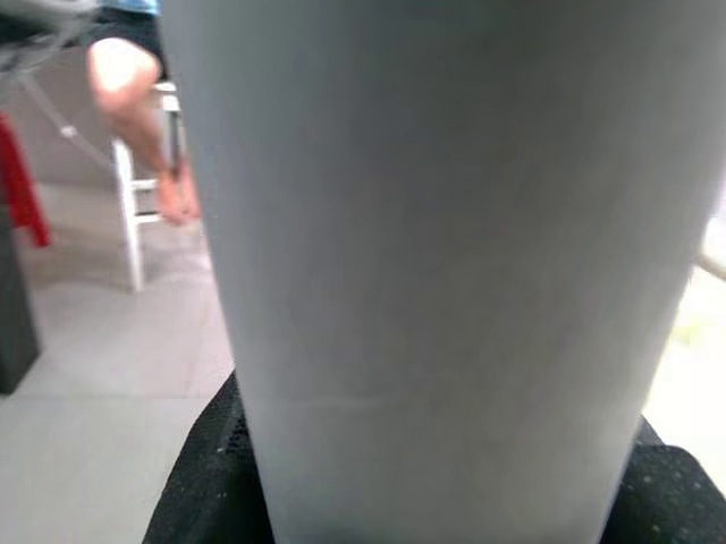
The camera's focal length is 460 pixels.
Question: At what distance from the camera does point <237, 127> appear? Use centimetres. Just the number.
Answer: 5.2

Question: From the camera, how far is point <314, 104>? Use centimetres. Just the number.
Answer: 4.8

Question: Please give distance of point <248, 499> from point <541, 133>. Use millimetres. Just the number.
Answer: 57

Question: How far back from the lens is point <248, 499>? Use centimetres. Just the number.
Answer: 6.1

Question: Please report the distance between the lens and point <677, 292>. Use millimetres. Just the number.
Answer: 58

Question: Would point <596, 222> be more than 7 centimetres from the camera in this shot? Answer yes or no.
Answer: No

